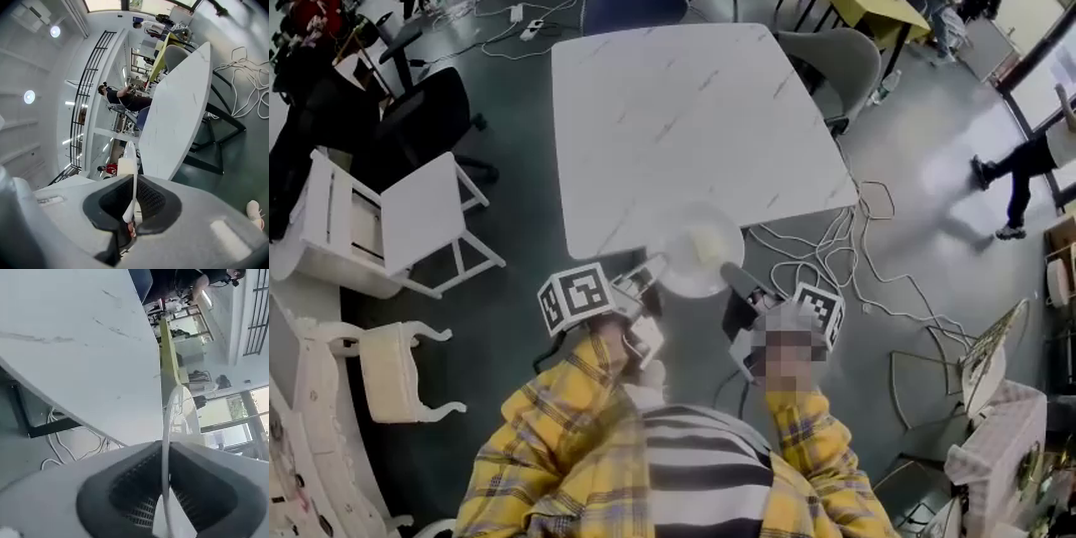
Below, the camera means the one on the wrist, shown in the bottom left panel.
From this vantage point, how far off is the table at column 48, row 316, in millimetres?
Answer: 182
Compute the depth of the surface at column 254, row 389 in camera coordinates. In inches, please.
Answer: 157.6
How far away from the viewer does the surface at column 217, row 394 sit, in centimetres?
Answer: 444.0
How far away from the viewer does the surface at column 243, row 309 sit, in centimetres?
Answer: 252.6
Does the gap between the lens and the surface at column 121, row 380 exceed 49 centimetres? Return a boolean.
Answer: false
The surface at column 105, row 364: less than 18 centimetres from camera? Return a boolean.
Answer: false
